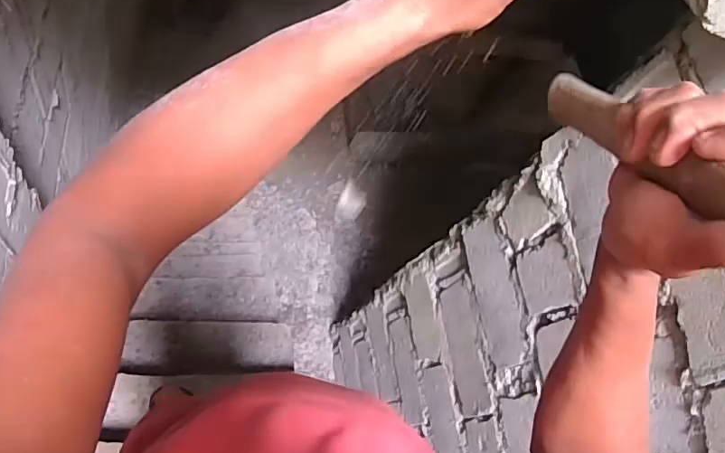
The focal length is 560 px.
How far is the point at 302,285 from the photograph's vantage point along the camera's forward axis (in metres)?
2.88

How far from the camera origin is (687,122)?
8.94 inches

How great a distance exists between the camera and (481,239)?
1.47m

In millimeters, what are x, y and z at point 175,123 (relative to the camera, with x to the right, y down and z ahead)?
(-105, -57, 295)

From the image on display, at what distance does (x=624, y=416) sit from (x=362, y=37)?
31.8cm

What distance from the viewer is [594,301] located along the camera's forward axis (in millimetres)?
335

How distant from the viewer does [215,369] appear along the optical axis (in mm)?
1717

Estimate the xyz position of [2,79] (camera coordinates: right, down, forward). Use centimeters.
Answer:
(-59.7, -23.0, 75.5)

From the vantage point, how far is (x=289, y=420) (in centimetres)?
33.9

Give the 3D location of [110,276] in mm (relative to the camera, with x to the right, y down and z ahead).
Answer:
(-133, 29, 273)

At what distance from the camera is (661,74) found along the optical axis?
839 millimetres

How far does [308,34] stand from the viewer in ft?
1.03

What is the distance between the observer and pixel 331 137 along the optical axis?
3.21 meters

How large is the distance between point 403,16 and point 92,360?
25.8 centimetres
